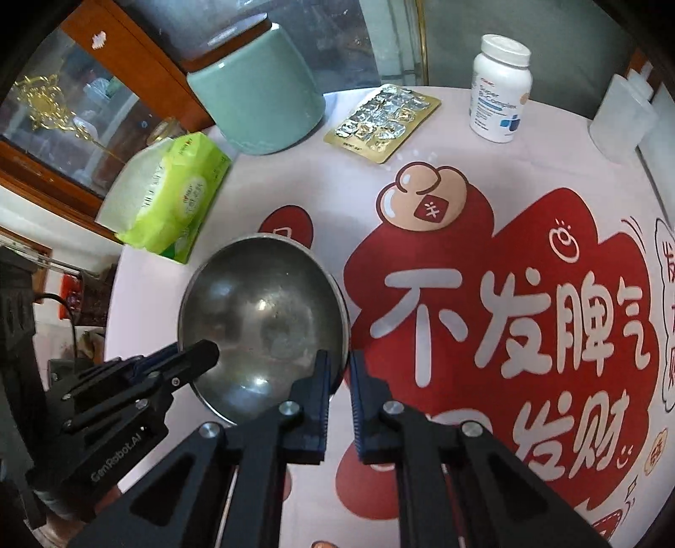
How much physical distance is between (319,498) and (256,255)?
18.9 cm

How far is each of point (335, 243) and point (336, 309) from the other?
0.083 meters

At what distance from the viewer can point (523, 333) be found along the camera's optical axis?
14.6 centimetres

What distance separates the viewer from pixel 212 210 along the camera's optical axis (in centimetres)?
24.6

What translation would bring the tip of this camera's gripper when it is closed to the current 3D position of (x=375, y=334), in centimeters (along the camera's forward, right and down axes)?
(4.5, 2.4, -0.6)

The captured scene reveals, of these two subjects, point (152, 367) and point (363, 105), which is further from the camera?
point (363, 105)

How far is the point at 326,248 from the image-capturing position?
0.199m

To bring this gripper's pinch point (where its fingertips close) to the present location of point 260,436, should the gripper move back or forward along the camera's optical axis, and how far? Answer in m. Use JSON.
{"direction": "back", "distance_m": 0.066}

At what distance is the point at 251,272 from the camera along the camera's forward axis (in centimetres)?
14.7

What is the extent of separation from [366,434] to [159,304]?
0.900 ft

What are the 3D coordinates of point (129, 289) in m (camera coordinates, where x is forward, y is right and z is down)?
(0.269, -0.288, -0.001)

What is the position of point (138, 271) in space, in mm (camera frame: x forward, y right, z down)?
(269, -268, -25)

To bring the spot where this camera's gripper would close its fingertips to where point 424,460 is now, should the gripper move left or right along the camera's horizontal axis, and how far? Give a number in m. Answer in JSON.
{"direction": "right", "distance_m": 0.021}

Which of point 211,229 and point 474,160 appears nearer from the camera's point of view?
point 474,160

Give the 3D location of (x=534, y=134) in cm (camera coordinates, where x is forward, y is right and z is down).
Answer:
(16.9, 20.1, -16.0)

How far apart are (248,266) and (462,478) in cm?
14.6

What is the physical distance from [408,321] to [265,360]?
0.098 metres

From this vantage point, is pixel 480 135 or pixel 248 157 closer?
pixel 480 135

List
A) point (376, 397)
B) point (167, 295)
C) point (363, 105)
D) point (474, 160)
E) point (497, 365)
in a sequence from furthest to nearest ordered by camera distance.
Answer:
point (167, 295) > point (363, 105) > point (474, 160) > point (497, 365) > point (376, 397)

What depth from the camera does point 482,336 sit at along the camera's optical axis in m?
0.154

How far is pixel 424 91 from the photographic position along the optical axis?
0.210 m

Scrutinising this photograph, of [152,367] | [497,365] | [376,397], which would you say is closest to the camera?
[376,397]

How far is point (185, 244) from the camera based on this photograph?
0.755 feet

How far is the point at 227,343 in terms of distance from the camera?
15.4 centimetres

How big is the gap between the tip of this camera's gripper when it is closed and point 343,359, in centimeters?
1.4

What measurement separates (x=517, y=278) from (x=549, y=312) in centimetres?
3.8

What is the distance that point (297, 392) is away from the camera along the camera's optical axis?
8.9 centimetres
